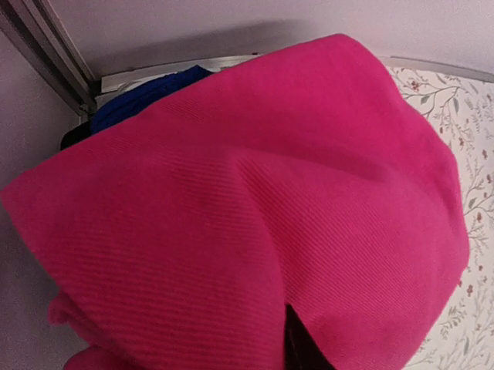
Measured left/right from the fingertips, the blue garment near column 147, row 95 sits 63 mm left.
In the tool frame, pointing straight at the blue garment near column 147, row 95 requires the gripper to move up.
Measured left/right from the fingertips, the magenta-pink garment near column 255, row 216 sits 3 mm right.
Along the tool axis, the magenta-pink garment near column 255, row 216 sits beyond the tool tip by 9 mm.
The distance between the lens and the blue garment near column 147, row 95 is 156 mm.
